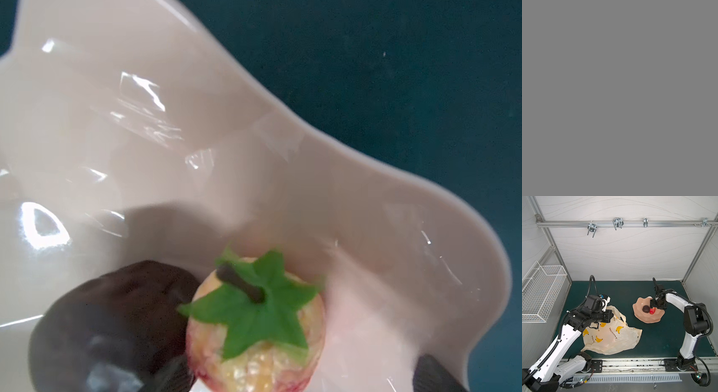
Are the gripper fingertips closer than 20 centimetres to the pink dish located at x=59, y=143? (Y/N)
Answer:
Y.
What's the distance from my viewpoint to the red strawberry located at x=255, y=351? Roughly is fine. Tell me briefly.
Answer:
Its depth is about 8 centimetres.
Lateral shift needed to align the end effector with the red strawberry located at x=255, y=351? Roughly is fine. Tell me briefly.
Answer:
I'd say 1 centimetre to the left.
